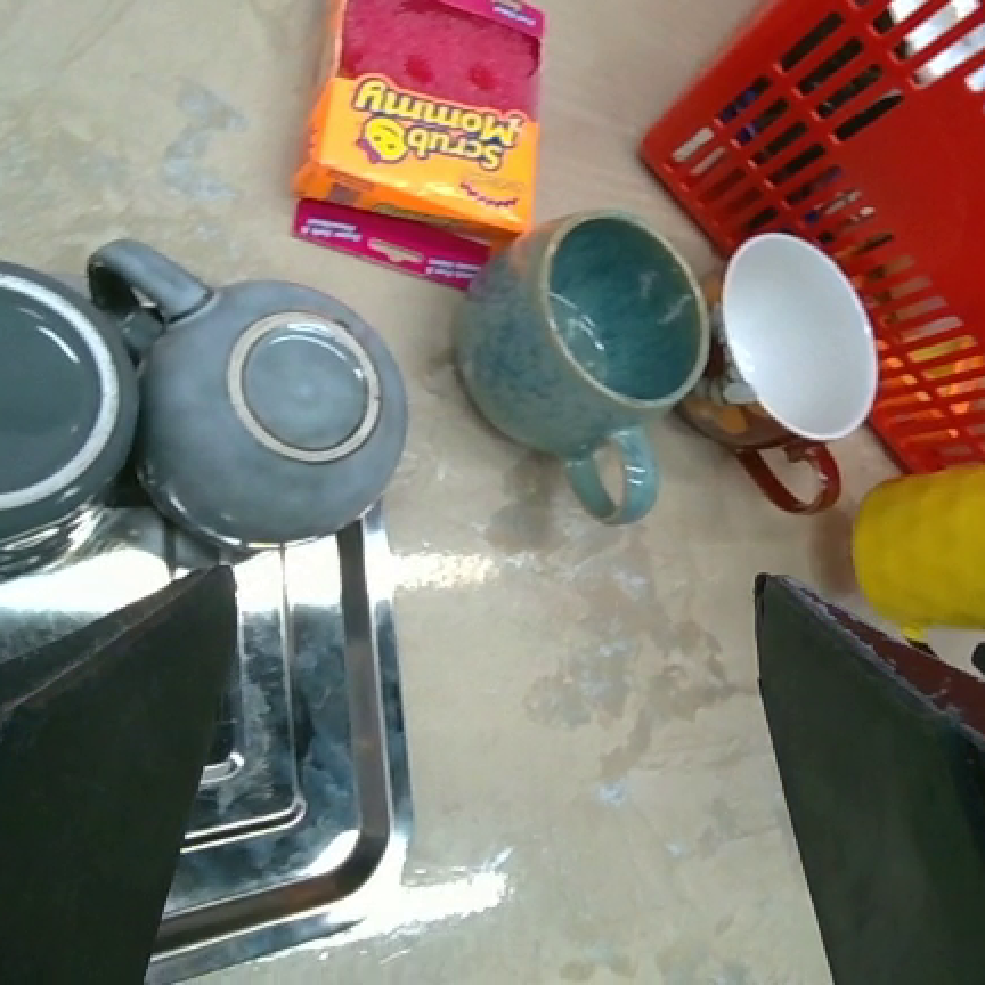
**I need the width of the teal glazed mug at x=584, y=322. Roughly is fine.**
The width across the teal glazed mug at x=584, y=322 works out to 102 mm.

